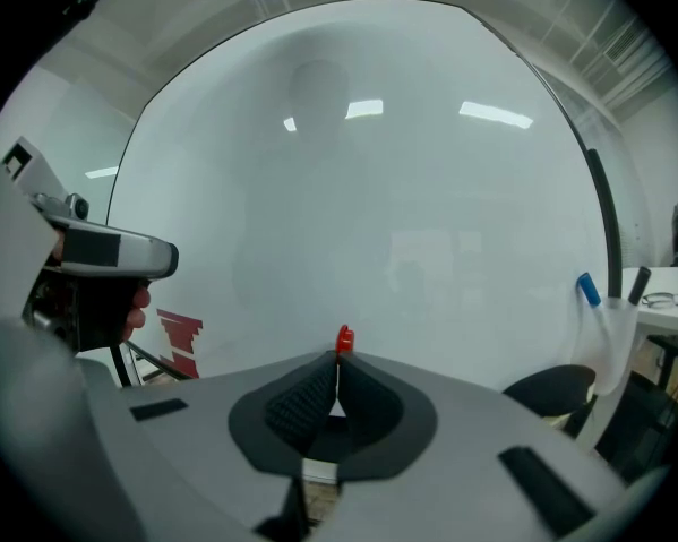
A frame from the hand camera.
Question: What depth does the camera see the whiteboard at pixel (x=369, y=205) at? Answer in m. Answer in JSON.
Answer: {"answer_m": 0.171}

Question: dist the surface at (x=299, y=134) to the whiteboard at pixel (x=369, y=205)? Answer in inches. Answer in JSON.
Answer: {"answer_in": 5.2}

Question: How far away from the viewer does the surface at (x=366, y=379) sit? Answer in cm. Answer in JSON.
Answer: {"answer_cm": 7.7}

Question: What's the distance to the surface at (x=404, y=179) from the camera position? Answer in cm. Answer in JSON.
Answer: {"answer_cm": 16.4}

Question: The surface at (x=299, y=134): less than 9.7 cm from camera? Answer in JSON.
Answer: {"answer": false}

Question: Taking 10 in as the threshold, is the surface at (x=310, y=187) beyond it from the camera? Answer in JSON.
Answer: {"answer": false}

